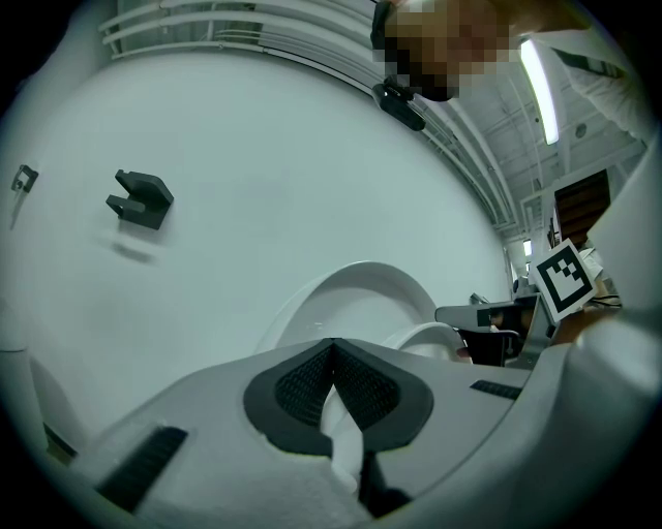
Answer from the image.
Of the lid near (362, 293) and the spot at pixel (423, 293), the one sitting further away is the spot at pixel (423, 293).
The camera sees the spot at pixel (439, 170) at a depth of 106.7cm.
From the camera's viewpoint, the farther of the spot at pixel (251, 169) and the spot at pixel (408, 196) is the spot at pixel (408, 196).
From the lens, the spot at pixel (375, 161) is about 61.9cm away.
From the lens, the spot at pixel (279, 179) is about 36.9cm away.
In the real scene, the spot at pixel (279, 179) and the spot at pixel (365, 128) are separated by 70.5cm, point to point.
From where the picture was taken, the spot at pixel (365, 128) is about 70.3cm away.
